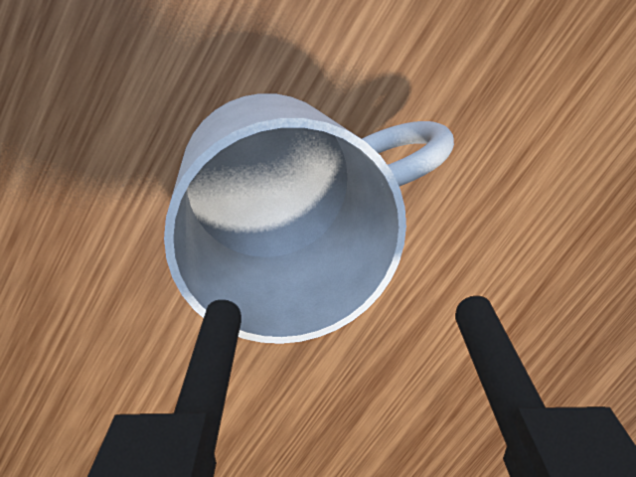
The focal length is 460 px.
The camera is separated from the mug at (291,215) by 24.4 centimeters.
A string stretched from point (79,457) to the mug at (291,215) would measure 20.4 centimeters.
Of point (91,447) and point (336,260), the more distant from the viewpoint is point (91,447).
In this image, the depth of point (554,340) is roughly 32.7 centimeters.
Measured from the camera, point (442,475) is 36.0 centimeters away.
Measured from the camera, point (396,157) is 24.8 centimeters away.
The actual distance between point (442,475) and point (111,337) is close to 27.3 centimeters.
